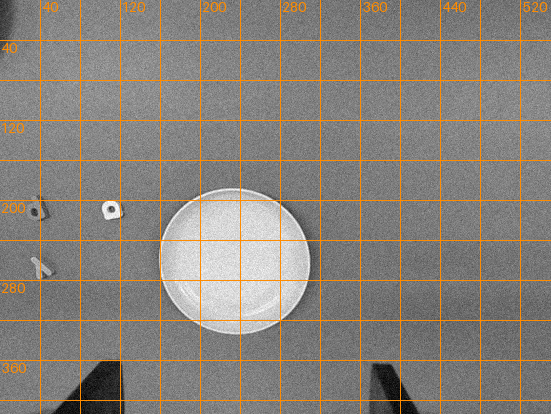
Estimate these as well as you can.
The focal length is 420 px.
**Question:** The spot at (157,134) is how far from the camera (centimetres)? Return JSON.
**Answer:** {"result_cm": 55.6}

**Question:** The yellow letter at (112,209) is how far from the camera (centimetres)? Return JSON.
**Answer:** {"result_cm": 57.3}

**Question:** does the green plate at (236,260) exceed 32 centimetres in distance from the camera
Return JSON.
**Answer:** {"result": true}

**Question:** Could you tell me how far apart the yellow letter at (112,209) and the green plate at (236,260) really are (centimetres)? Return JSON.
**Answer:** {"result_cm": 18.3}

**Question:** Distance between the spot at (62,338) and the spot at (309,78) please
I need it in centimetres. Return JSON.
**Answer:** {"result_cm": 50.4}

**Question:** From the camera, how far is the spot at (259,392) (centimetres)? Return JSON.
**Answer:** {"result_cm": 60.5}

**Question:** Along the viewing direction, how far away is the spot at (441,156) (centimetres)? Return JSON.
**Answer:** {"result_cm": 54.4}

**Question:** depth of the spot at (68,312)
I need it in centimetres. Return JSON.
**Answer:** {"result_cm": 59.9}

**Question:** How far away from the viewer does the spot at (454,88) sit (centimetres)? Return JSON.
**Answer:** {"result_cm": 53.0}

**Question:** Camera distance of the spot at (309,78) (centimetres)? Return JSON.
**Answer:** {"result_cm": 53.7}

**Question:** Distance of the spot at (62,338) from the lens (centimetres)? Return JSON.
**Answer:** {"result_cm": 60.6}

